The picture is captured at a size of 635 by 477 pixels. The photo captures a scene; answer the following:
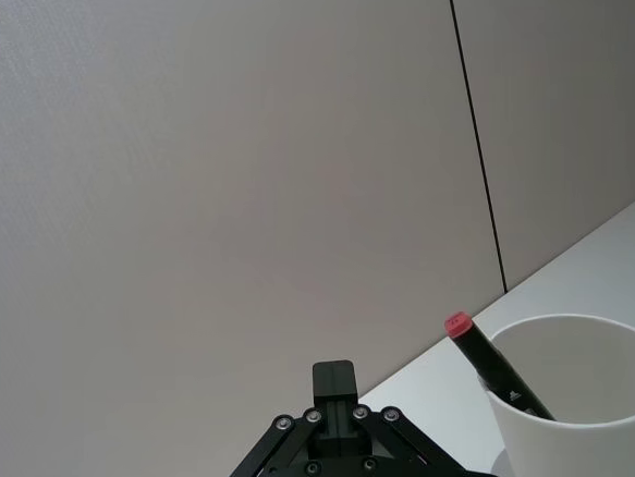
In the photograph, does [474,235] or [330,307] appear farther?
[474,235]

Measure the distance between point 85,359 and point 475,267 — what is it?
1.240 ft

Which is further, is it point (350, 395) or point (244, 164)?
point (244, 164)

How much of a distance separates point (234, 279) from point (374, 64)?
0.22m

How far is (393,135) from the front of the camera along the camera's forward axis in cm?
38.9

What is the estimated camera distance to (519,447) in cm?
21.1

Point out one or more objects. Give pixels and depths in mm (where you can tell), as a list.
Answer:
- white paper cup (587, 418)
- red cap (459, 323): 205 mm

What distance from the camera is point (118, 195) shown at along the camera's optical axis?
11.14 inches

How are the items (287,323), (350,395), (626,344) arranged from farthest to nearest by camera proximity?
(287,323) → (626,344) → (350,395)

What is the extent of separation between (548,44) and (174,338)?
49.7 centimetres

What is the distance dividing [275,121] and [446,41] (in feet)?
0.65

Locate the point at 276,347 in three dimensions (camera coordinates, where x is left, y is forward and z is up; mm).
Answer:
(34, 359, -91)

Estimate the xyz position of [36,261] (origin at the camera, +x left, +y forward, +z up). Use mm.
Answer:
(175, 265, -15)

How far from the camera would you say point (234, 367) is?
0.34m

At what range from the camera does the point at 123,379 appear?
0.30m

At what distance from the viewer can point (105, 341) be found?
0.958 ft

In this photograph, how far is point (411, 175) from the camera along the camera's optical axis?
15.95 inches

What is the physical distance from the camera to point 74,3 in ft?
0.83
